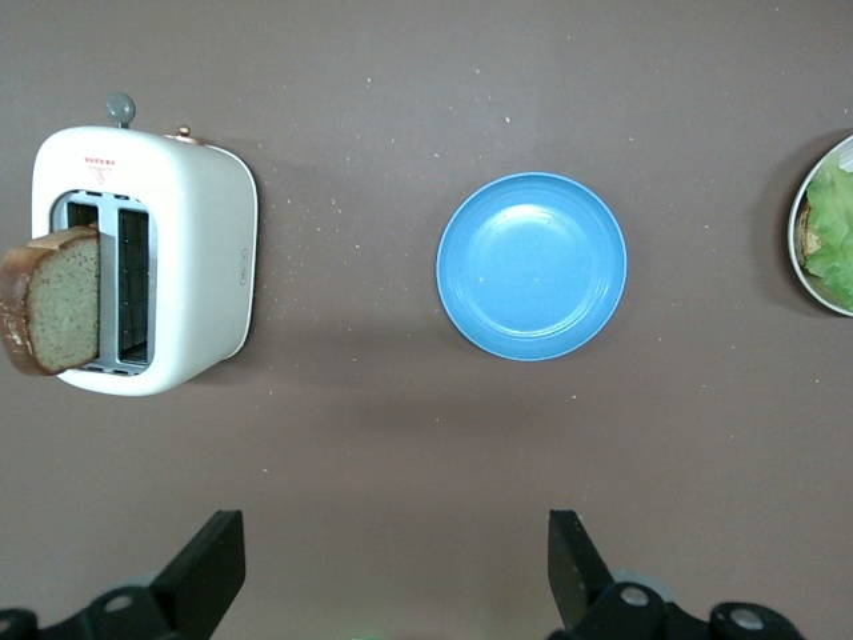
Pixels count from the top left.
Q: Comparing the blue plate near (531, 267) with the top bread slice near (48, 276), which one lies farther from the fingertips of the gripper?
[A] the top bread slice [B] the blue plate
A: B
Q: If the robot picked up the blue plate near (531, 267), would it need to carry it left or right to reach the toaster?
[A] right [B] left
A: B
